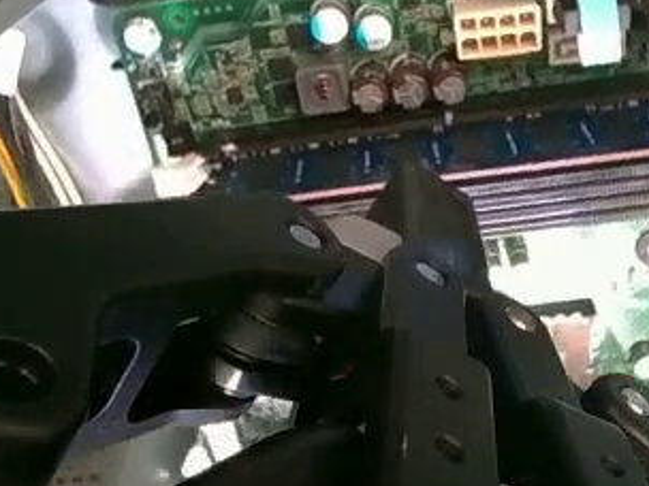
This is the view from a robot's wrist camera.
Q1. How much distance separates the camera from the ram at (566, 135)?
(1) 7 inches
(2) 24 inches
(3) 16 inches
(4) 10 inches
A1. (1) 7 inches

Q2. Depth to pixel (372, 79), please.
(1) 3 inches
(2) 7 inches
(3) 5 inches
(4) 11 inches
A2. (2) 7 inches

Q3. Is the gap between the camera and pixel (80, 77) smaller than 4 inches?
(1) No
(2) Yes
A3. (1) No

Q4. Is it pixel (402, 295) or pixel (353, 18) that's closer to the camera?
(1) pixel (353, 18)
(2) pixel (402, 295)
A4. (2) pixel (402, 295)

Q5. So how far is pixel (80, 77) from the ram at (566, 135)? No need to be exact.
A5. 5 inches.

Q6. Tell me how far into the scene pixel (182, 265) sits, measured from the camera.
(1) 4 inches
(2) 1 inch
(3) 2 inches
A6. (1) 4 inches

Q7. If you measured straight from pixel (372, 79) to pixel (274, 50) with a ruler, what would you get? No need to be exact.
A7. 1 inch.

